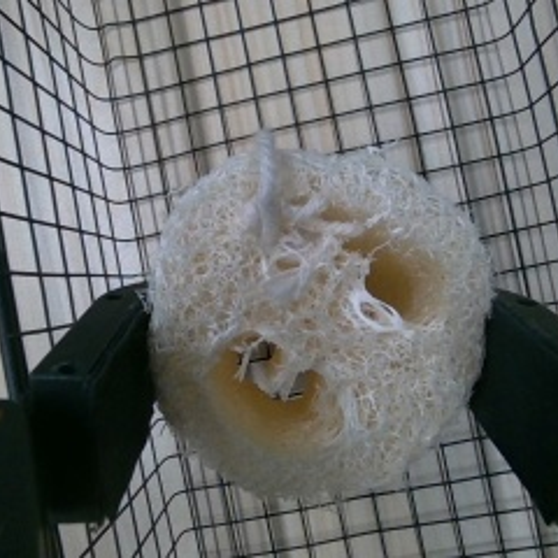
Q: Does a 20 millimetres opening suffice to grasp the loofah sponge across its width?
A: No
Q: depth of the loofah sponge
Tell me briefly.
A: It's about 71 millimetres away.
